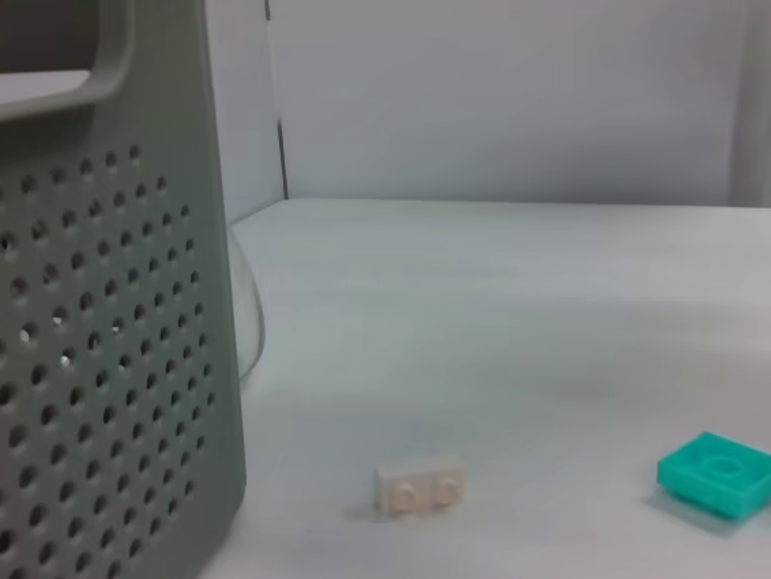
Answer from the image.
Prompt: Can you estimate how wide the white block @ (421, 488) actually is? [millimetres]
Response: 18 millimetres.

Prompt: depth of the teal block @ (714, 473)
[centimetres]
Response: 29.2 centimetres.

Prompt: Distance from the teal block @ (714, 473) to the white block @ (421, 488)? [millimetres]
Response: 101 millimetres.

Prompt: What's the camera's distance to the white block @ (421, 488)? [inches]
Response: 11.8 inches.

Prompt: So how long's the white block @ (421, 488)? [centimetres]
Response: 3.3 centimetres.

